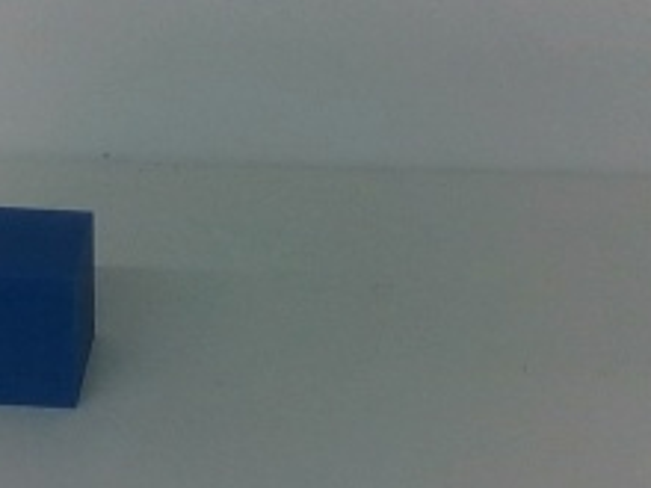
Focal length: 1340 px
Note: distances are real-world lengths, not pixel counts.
- distance from pixel (28, 199) to pixel (291, 312): 14.8 centimetres
- nearer of pixel (72, 220) and pixel (28, 199): Pixel (72, 220)
- distance camera to pixel (424, 323): 51.5 centimetres
- depth to pixel (291, 312): 51.8 centimetres
- distance camera to pixel (634, 152): 65.6 centimetres
- camera-to-pixel (131, 205) distance: 59.2 centimetres
